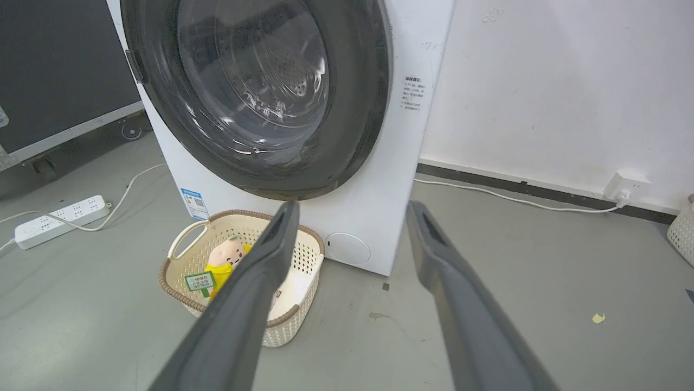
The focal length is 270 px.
(1) Checking: how far is the spot at pixel column 511, row 70 from my camera right now (meters)? Number only.
Solution: 0.773
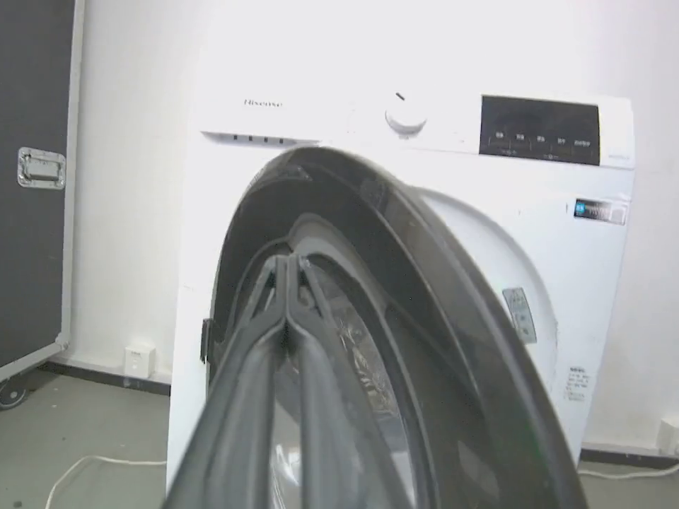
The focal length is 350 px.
(2) Checking: how far is the spot at pixel column 148, row 183 from my camera right now (meters)? Number only.
Solution: 1.018
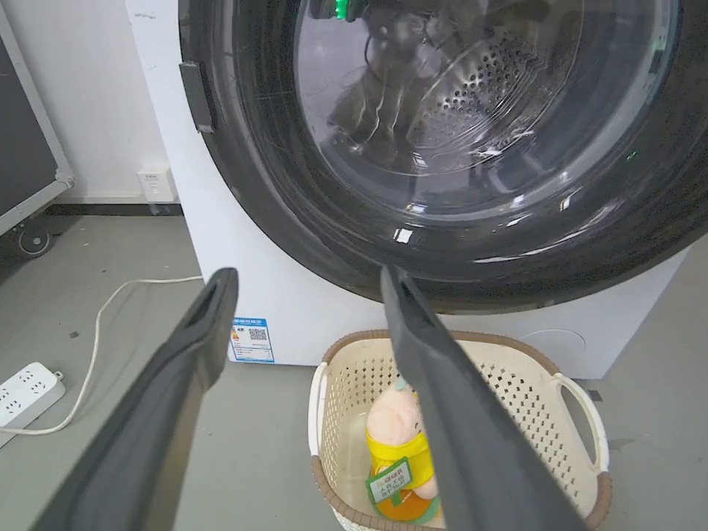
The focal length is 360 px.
(3) Checking: how far is the spot at pixel column 274, row 508 from my camera right now (meters)? Number only.
Solution: 0.467
